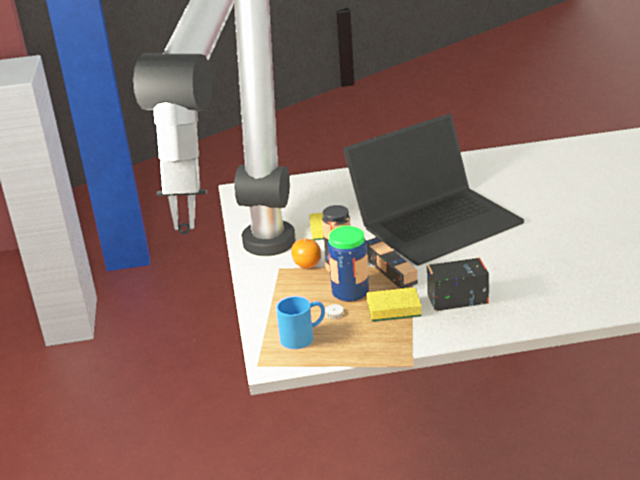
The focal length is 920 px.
Distance of the mug at pixel (297, 321) from the lens in feet? A rough figure will do. Answer: 6 feet
How far off is the mug at pixel (297, 321) from the box at pixel (391, 264) in feet? A rough figure will do. Answer: 1 foot
Give me the depth of the box at pixel (391, 264). Answer in feet. A rough figure will do. Answer: 7 feet
Which lies at a shorter distance from the camera: the surface at (534, 35) or the jar at pixel (348, 263)? Answer: the jar at pixel (348, 263)
Give an estimate of the distance between the surface at (520, 362) and the jar at pixel (348, 263). Answer in feet. A rough figure will do. Answer: 4 feet
between the surface at (313, 218) and the surface at (52, 151) which is further from camera Answer: the surface at (52, 151)
